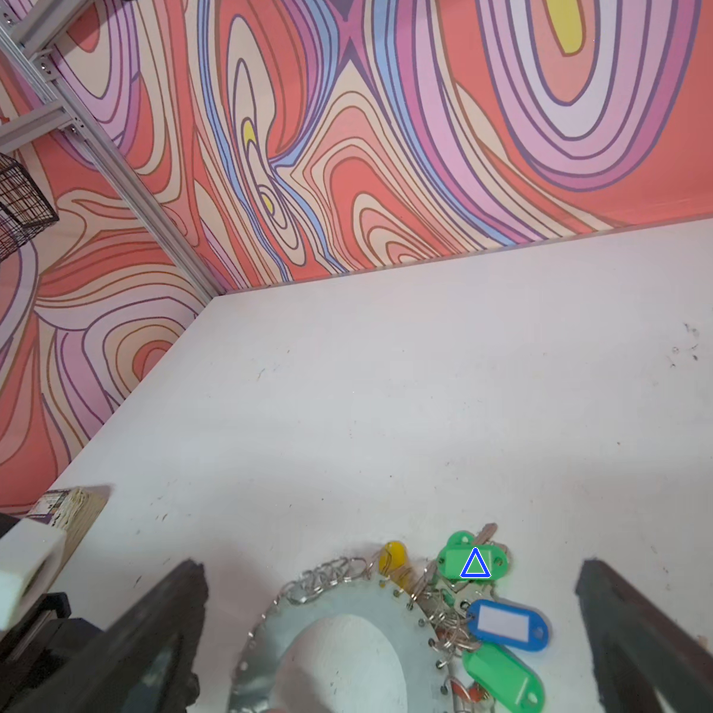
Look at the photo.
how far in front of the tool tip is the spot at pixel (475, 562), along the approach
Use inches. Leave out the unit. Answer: 5.2
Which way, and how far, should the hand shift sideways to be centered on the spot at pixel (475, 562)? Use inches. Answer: 2.4 to the right
